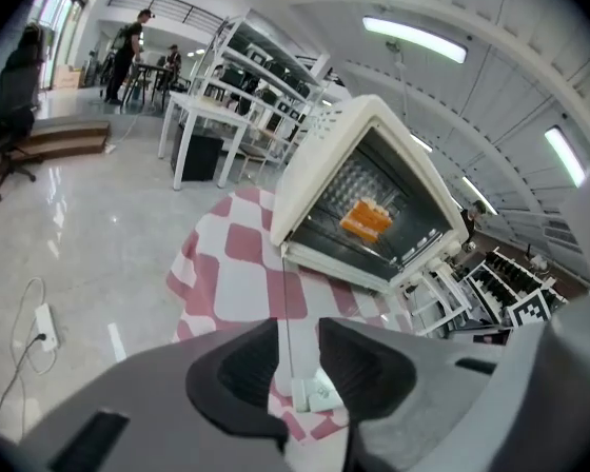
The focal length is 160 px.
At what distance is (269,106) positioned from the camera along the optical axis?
213.6cm

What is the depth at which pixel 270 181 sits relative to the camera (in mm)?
2539

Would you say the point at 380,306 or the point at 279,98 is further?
the point at 279,98

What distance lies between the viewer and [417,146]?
167mm

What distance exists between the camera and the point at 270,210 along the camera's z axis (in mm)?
386

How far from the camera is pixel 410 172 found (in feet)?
0.684

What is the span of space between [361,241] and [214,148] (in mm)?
1716

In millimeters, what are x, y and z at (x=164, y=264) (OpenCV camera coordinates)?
(-778, 166, 789)

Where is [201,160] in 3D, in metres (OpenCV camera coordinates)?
(-0.941, -0.769, 1.404)

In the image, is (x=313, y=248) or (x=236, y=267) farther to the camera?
(x=313, y=248)

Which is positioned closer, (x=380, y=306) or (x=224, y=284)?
(x=224, y=284)

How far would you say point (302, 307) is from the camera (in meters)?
0.232

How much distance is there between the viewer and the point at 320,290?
28.0cm

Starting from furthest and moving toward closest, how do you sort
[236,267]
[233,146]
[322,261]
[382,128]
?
[233,146] > [322,261] > [236,267] > [382,128]

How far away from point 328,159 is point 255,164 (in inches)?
116.45

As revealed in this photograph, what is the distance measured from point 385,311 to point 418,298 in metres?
2.870

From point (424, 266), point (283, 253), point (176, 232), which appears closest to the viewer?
point (283, 253)

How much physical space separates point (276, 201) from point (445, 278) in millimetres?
1822

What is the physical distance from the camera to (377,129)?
6.40 inches

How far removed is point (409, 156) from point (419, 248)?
26.8 cm

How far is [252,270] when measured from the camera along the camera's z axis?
233 mm

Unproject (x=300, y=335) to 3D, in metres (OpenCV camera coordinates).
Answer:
(0.008, 0.137, 0.195)

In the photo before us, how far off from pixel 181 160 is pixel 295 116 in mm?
2499
